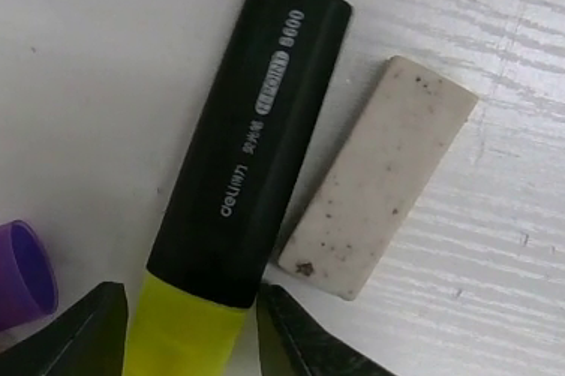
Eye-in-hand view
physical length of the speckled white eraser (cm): 5
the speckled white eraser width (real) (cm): 2
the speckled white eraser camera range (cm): 13
